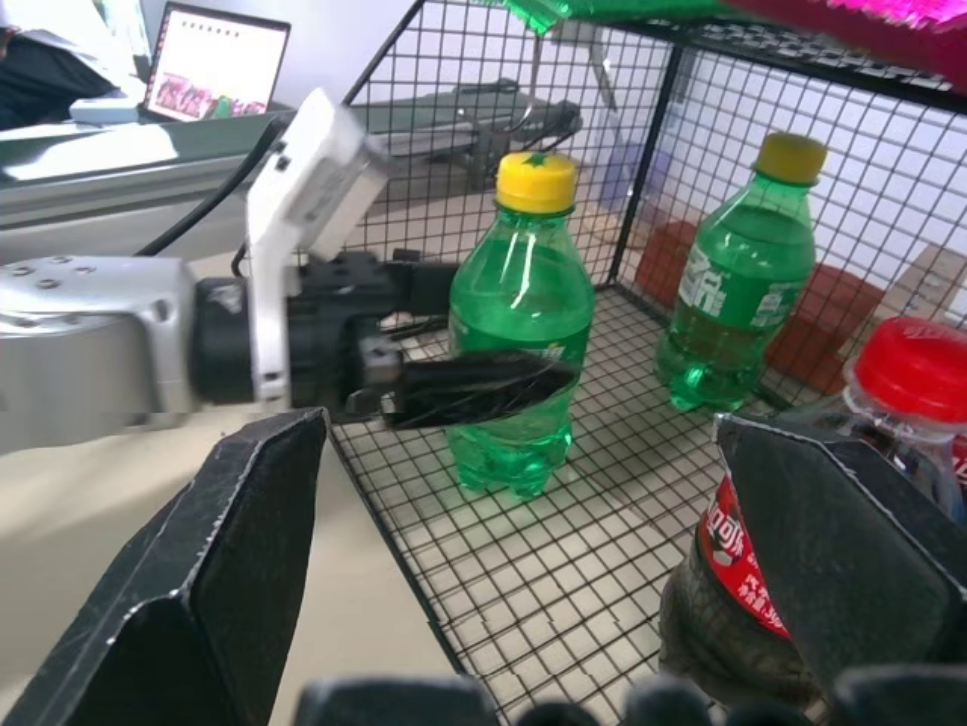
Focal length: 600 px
<question>A point one quarter of the way from the laptop seen at (216,64) toward the bright-green soda bottle seen at (750,263) lies on which side of the laptop seen at (216,64), left or right?</question>
<answer>Right.</answer>
<question>If a grayscale depth render shows close things white and distant things black, which would be blacker, the laptop seen at (216,64) or the bright-green soda bottle seen at (750,263)?</question>
<answer>The laptop.</answer>
